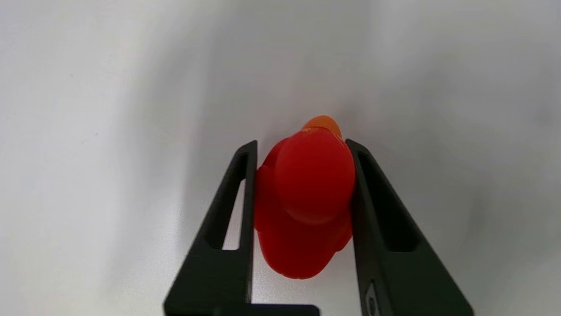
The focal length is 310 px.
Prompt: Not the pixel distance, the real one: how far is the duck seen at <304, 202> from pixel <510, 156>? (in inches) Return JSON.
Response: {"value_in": 4.5}

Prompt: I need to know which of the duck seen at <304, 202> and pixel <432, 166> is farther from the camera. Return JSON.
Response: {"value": "pixel <432, 166>"}

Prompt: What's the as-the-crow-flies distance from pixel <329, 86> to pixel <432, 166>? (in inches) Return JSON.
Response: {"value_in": 2.5}

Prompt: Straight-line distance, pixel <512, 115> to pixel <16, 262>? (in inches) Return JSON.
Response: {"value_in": 9.8}

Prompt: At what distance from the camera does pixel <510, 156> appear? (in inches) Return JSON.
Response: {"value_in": 6.0}

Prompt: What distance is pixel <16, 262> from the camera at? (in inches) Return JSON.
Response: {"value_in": 5.6}

